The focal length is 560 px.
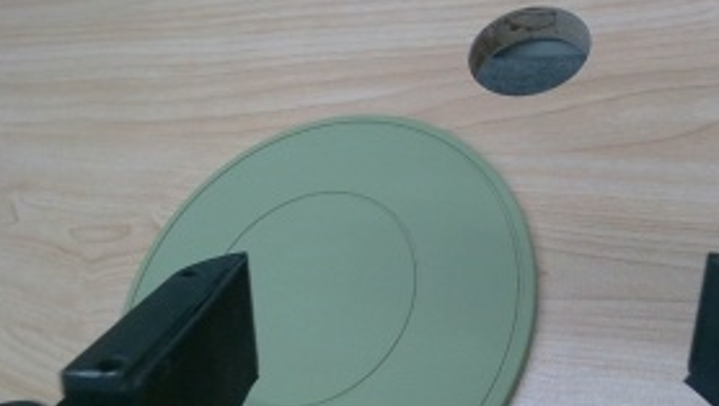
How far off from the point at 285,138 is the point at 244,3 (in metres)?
0.110

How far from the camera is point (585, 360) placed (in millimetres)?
157

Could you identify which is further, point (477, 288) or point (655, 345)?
point (477, 288)

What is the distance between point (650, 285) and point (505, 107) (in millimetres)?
90

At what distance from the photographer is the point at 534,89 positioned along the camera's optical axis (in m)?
0.232

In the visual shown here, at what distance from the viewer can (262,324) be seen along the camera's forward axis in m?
0.208

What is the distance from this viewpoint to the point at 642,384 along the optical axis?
148 millimetres

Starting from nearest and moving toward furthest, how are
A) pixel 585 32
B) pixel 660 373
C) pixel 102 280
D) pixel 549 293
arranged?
1. pixel 660 373
2. pixel 549 293
3. pixel 585 32
4. pixel 102 280

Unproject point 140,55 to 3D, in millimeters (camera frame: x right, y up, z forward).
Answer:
(-119, 81, 333)

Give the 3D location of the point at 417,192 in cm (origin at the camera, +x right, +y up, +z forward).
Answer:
(2.2, 0.4, 21.2)

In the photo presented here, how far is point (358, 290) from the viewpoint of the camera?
200mm

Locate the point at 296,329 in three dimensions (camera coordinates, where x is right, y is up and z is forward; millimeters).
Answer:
(-22, -45, 201)

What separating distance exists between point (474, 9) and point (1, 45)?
0.317m

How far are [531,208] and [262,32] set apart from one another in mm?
180

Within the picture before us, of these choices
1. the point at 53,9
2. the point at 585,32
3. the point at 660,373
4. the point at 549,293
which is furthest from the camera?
the point at 53,9

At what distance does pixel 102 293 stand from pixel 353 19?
0.553ft

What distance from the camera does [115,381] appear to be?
0.066 metres

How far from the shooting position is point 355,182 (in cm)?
22.6

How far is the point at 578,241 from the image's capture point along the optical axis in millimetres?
178

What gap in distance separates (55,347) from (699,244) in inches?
9.68

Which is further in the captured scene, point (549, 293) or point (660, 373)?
point (549, 293)

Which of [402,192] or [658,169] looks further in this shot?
[402,192]

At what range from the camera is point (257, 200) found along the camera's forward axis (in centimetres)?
24.1
